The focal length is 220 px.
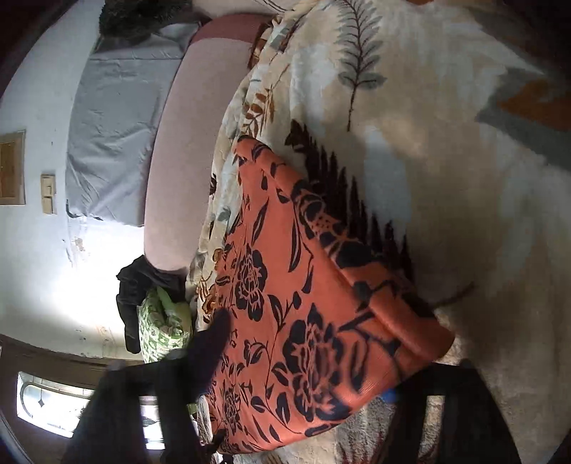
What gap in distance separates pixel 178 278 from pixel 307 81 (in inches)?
21.55

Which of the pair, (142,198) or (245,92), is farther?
(142,198)

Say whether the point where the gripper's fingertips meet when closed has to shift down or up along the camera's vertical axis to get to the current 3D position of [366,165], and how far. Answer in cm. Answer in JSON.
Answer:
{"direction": "up", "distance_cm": 9.0}

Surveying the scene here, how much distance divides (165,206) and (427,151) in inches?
20.89

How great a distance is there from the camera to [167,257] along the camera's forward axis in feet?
1.715

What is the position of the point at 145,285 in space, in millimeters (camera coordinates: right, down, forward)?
(-469, 116, 597)

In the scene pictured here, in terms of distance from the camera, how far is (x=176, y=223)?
0.478m

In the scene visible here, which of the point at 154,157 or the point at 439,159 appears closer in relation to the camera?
the point at 439,159

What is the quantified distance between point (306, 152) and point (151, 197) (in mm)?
477

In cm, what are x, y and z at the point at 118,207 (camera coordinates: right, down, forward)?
(-51.8, -13.1, 50.3)

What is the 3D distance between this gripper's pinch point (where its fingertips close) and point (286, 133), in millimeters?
181

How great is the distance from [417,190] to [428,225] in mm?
19

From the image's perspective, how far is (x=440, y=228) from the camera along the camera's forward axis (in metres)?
0.084

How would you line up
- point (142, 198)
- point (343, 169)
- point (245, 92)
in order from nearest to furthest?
point (343, 169), point (245, 92), point (142, 198)

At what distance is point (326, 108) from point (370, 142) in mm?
68

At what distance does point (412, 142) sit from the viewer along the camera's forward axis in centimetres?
9.5

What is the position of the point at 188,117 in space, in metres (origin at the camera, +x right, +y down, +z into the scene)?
(-0.215, -0.285, 0.369)

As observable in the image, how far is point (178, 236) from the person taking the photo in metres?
0.495

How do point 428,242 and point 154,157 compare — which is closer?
point 428,242

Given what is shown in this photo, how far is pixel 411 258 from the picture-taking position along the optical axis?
98 millimetres

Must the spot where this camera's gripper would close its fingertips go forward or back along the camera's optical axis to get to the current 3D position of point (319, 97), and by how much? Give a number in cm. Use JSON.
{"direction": "forward", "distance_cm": 3.6}

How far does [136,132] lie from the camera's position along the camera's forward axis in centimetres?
41.1

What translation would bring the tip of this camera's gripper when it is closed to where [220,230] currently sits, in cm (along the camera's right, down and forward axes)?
(-12.6, -7.2, 25.4)

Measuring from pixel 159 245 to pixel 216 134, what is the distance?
324mm

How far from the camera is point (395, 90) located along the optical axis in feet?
0.324

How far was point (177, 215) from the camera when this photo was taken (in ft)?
1.541

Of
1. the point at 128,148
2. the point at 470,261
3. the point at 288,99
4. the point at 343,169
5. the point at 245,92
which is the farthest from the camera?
the point at 128,148
